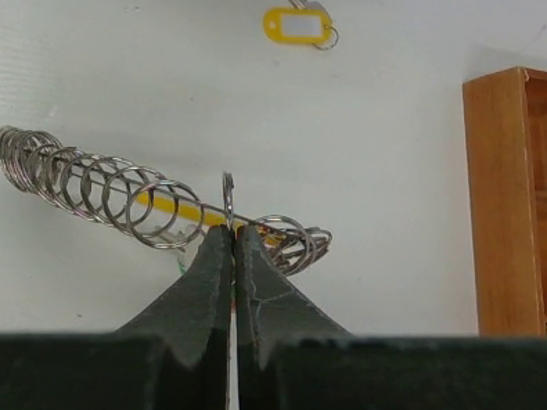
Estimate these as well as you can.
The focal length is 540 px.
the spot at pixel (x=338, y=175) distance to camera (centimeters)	35
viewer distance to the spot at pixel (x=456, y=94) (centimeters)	41
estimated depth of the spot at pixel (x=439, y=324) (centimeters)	38
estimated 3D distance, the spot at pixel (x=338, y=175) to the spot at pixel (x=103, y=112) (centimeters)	15
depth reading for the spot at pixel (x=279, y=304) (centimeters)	9
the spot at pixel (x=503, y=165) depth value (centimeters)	38
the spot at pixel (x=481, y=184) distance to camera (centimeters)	40
